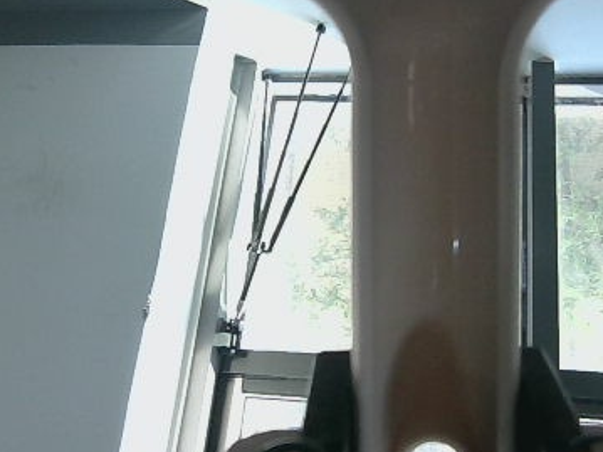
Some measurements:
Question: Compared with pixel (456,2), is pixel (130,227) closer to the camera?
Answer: nope

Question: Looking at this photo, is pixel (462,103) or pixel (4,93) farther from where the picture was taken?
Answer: Pixel (4,93) is more distant.

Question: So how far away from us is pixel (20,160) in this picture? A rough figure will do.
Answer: The depth is 1.9 m.

